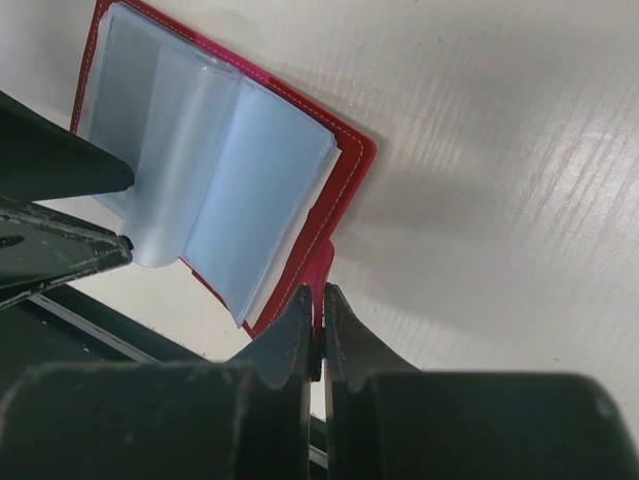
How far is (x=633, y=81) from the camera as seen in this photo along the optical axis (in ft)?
0.41

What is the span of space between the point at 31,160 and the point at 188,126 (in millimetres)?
67

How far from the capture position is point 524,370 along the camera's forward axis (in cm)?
16.1

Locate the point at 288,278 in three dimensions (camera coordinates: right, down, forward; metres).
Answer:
(-0.013, 0.017, 0.176)

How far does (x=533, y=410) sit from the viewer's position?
31mm

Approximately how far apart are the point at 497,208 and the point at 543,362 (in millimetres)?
65

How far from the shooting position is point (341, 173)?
162mm

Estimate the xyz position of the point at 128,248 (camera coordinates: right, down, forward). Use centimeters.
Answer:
(-7.4, 0.3, 15.4)

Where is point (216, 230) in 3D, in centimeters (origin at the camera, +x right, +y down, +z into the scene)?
(-4.8, -0.5, 18.9)

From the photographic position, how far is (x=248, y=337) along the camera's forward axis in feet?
0.69

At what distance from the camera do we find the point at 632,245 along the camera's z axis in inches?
5.39

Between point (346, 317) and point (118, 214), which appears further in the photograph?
point (118, 214)

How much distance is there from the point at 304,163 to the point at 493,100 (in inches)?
2.86

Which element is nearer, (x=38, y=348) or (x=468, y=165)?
(x=468, y=165)

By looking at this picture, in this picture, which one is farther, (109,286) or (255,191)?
(109,286)

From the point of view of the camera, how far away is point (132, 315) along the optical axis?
0.24 meters

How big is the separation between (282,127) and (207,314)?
0.11 meters

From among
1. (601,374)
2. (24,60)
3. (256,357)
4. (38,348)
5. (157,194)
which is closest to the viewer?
(256,357)

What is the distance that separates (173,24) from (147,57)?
19mm

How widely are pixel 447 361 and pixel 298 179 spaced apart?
100 millimetres

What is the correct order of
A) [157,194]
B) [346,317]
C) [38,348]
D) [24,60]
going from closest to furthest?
[346,317] < [157,194] < [24,60] < [38,348]

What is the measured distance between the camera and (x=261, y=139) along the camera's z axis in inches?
6.56

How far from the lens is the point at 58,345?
271 mm
